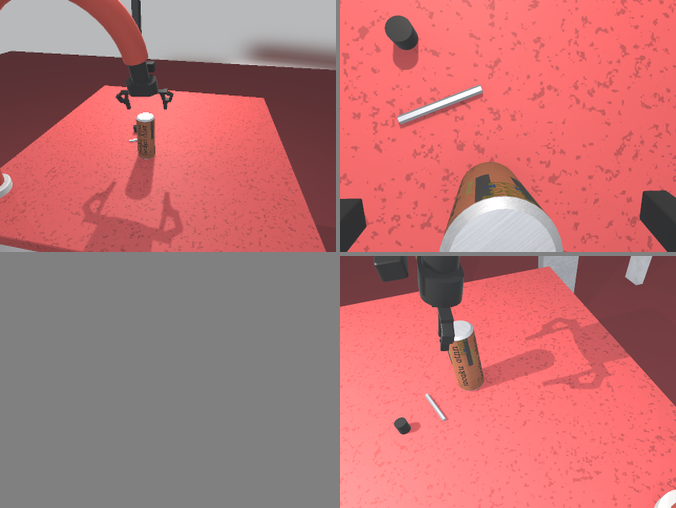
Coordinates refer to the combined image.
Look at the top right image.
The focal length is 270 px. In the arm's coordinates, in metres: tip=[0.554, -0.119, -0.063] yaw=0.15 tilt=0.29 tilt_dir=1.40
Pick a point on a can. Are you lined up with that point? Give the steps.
Can: at (497, 215)
Spot straight below the gripper: (500, 198)
Gap right in the image ≈ -0.002 m
Gap up in the image ≈ -0.006 m
Image right, in the arm's axes = (cos(yaw), sin(yaw)) = (cos(0.15), sin(0.15)) = (0.989, 0.149)
Image up, in the arm's axes = (-sin(yaw), cos(yaw)) = (-0.149, 0.989)
Move = gap right × image right + gap up × image up = -0.002 × (0.989, 0.149) + (-0.006) × (-0.149, 0.989) = (-0.001, -0.006) m
Goal = tip + move = (0.554, -0.119) + (-0.001, -0.006) = (0.553, -0.125) m
Distance to move = √((-0.001)² + (-0.006)²) = 0.006 m
Lined up (within 0.02 m)? 0.006 < 0.02, so yes
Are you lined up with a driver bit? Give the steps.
Driver bit: at (439, 104)
Spot straight below the gripper: (500, 198)
Gap right in the image ≈ -0.041 m
Gap up in the image ≈ 0.052 m
Image right, in the arm's axes = (cos(yaw), sin(yaw)) = (cos(0.15), sin(0.15)) = (0.989, 0.149)
Image up, in the arm's axes = (-sin(yaw), cos(yaw)) = (-0.149, 0.989)
Move = gap right × image right + gap up × image up = -0.041 × (0.989, 0.149) + 0.052 × (-0.149, 0.989) = (-0.048, 0.045) m
Goal = tip + move = (0.554, -0.119) + (-0.048, 0.045) = (0.506, -0.074) m
Distance to move = √((-0.048)² + 0.045²) = 0.066 m
Lined up (within 0.02 m)? 0.066 ≥ 0.02, so no
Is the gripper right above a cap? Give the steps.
Cap: at (401, 32)
Spot straight below the gripper: (500, 198)
Gap right in the image ≈ -0.067 m
Gap up in the image ≈ 0.107 m
Image right, in the arm's axes = (cos(yaw), sin(yaw)) = (cos(0.15), sin(0.15)) = (0.989, 0.149)
Image up, in the arm's axes = (-sin(yaw), cos(yaw)) = (-0.149, 0.989)
Move = gap right × image right + gap up × image up = -0.067 × (0.989, 0.149) + 0.107 × (-0.149, 0.989) = (-0.082, 0.096) m
Goal = tip + move = (0.554, -0.119) + (-0.082, 0.096) = (0.472, -0.023) m
Distance to move = √((-0.082)² + 0.096²) = 0.126 m
Lined up (within 0.02 m)? 0.126 ≥ 0.02, so no
